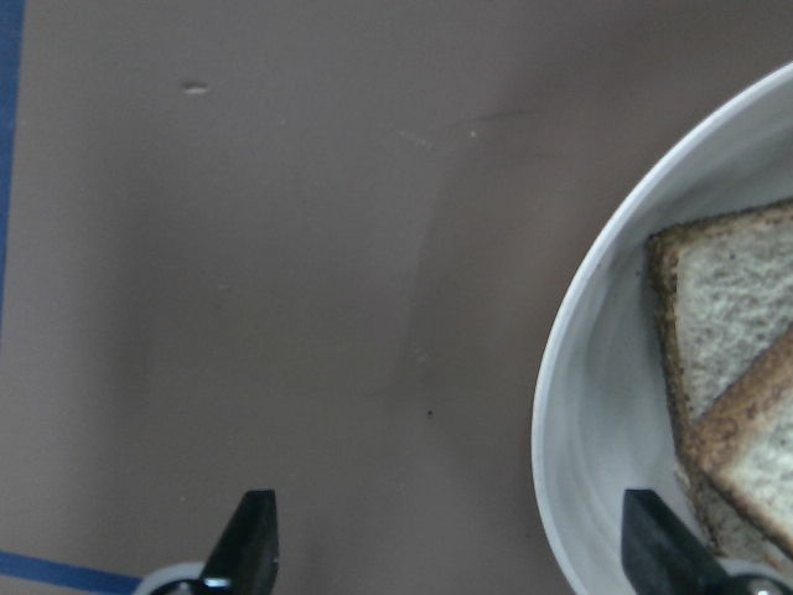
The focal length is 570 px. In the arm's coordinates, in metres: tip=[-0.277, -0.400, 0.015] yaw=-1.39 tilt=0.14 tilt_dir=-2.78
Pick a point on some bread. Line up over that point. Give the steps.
Bread: at (720, 269)
Spot straight below the gripper: (436, 455)
Offset right in the picture ≈ 0.073 m
Offset up in the picture ≈ 0.064 m
Picture right, in the arm's axes = (cos(yaw), sin(yaw)) = (cos(-1.39), sin(-1.39)) = (0.180, -0.984)
Picture up, in the arm's axes = (-sin(yaw), cos(yaw)) = (0.984, 0.180)
Move = offset right × picture right + offset up × picture up = 0.073 × (0.180, -0.984) + 0.064 × (0.984, 0.180) = (0.076, -0.060) m
Target = tip + move = (-0.277, -0.400) + (0.076, -0.060) = (-0.201, -0.460) m
Length of the move = √(0.076² + (-0.060)²) = 0.097 m
Lined up before the move (within 0.02 m)? 0.097 ≥ 0.02, so no
